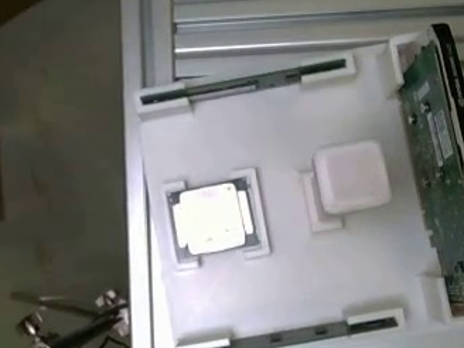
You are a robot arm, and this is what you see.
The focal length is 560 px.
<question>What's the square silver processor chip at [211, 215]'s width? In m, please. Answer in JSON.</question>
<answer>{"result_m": 0.052}</answer>
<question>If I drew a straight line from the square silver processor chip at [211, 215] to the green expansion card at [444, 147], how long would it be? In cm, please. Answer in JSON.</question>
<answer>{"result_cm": 14.9}</answer>
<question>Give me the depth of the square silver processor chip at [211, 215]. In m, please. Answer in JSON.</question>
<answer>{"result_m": 0.363}</answer>
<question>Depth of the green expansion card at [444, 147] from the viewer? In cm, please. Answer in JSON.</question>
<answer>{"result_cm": 30.7}</answer>
